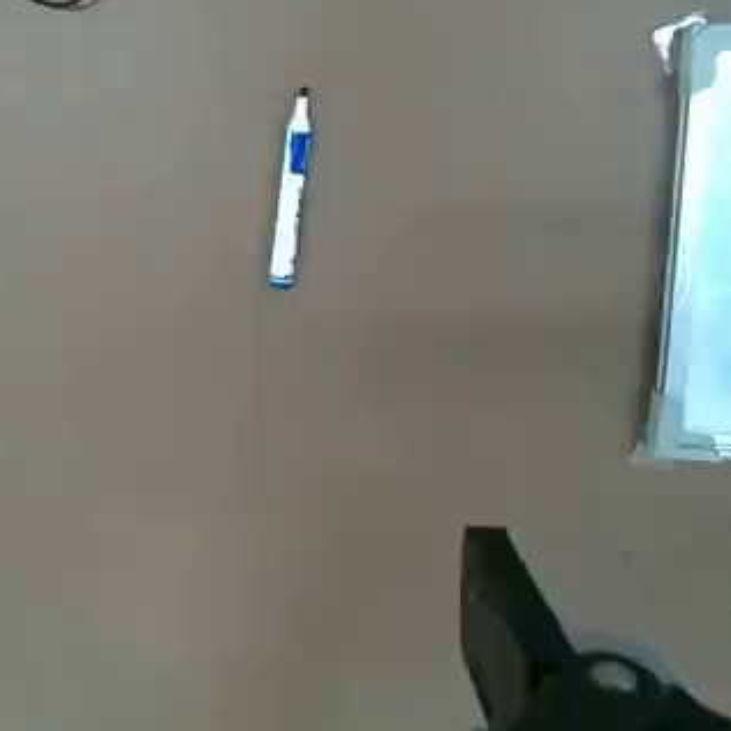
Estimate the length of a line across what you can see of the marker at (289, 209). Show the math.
Physical size ≈ 13.8 cm
Edges: (280, 288), (304, 88)
Size in pixels = sqrt((304 - 280)^2 + (288 - 88)^2) = 201 px
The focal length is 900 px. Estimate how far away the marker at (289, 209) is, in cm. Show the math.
Distance from the camera = focal length * physical size / size in pixels = 900 * 13.8 / 201 = 61.8 cm
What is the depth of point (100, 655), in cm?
67.3
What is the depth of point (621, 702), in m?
0.091
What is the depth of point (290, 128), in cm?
61.0
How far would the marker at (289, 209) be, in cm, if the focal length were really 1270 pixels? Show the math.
Distance from the camera = focal length * physical size / size in pixels = 1270 * 13.8 / 201 = 87.2 cm
